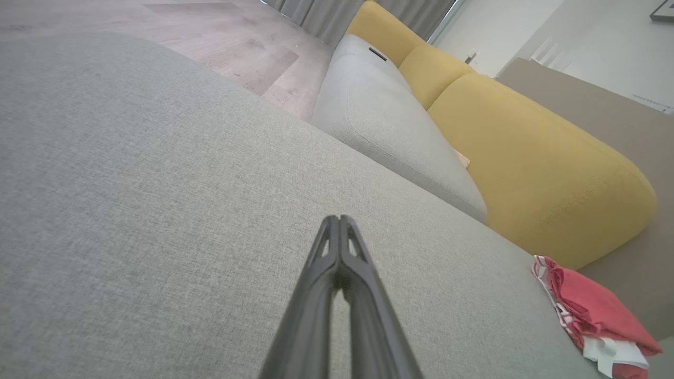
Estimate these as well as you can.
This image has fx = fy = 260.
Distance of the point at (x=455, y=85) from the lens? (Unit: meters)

1.472 meters

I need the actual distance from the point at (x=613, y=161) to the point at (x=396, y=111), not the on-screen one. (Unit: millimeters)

598 millimeters

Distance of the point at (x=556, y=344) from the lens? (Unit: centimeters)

33.2 centimeters

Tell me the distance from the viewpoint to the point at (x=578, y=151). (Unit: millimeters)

700 millimeters

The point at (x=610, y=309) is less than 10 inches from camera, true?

no

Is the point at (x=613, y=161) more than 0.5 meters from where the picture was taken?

yes

